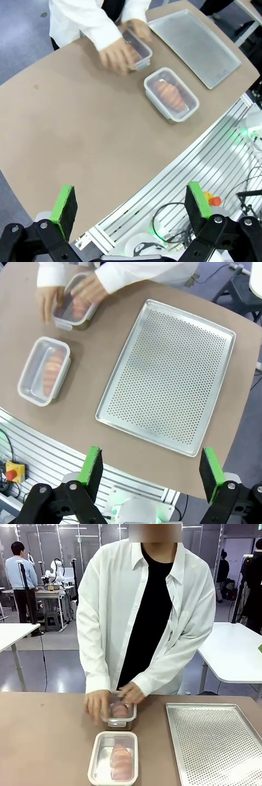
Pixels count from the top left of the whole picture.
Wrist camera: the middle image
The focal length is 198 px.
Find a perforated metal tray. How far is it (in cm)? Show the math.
Pixel: (168, 374)
Edge pixels: (119, 357), (218, 396)
Apparent size = √((218 − 119)² + (396 − 357)²) = 106 px
True size ≈ 31.1 cm
Distance from the camera = focal length × true size / apparent size = 198 × 31.1 / 106 = 58.1 cm
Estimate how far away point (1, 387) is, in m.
0.555
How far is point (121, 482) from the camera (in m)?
0.666
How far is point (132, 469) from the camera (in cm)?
53.7
